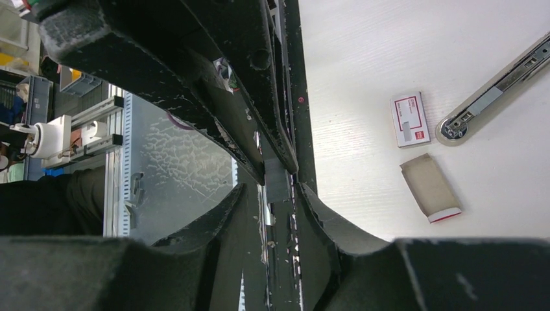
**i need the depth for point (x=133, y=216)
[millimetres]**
687 mm

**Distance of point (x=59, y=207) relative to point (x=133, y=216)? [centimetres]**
37.3 cm

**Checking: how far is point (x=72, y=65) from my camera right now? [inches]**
3.2 in

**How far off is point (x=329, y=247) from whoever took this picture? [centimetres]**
6.5 cm

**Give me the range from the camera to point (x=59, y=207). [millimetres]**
871 mm

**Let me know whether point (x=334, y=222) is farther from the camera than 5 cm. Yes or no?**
yes

